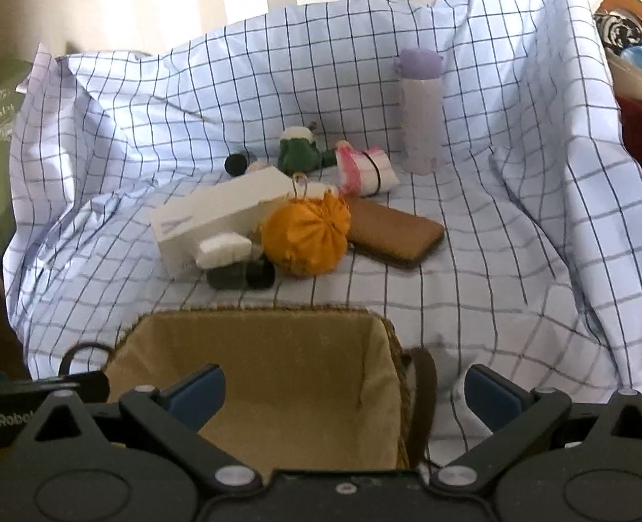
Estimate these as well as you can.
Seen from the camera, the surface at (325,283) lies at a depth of 36 cm.
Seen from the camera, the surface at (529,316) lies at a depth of 28 cm.
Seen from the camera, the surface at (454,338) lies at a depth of 30 cm.
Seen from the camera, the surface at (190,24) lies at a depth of 56 cm.
